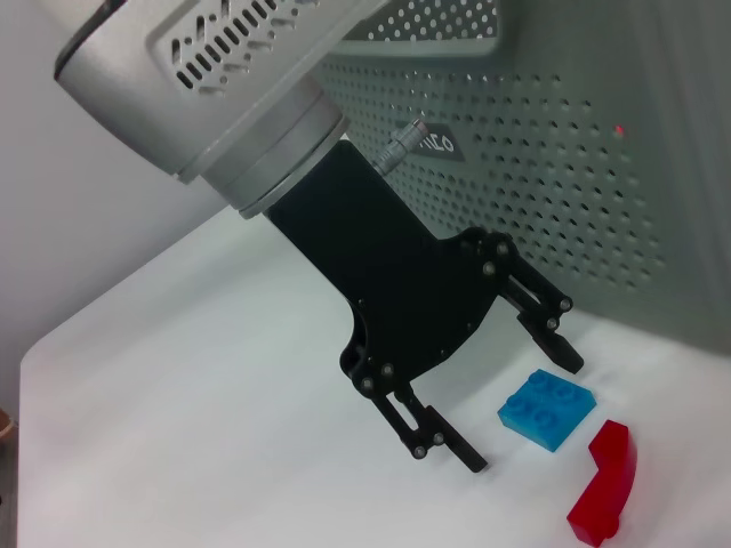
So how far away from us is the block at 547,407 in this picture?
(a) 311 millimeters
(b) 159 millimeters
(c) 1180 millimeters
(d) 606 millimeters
(a)
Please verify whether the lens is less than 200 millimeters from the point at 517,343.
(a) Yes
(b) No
(b)
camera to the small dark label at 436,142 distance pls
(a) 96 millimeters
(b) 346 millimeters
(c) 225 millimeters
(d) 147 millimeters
(b)
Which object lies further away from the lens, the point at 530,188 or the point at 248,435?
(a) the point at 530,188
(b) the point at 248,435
(b)
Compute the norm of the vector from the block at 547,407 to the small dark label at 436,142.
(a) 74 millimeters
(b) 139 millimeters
(b)
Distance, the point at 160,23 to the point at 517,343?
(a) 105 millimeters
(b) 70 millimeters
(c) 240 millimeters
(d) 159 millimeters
(c)
